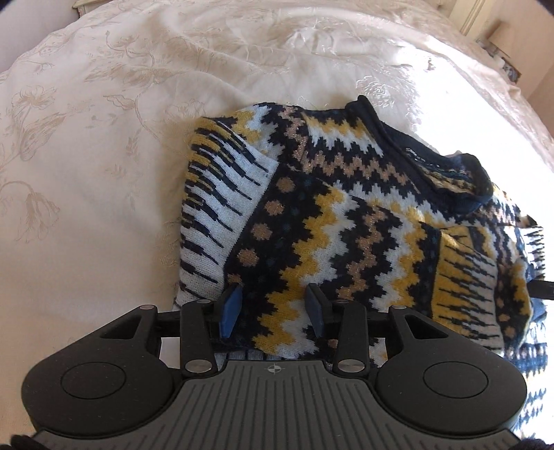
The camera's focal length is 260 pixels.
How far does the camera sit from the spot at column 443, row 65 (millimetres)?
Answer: It's 402 millimetres away.
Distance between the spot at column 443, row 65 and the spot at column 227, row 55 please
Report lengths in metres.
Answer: Just about 0.513 metres.
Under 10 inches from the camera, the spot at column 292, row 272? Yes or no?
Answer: Yes.
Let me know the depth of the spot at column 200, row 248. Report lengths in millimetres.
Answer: 138 millimetres from the camera.
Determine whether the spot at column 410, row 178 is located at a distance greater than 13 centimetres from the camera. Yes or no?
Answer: Yes.
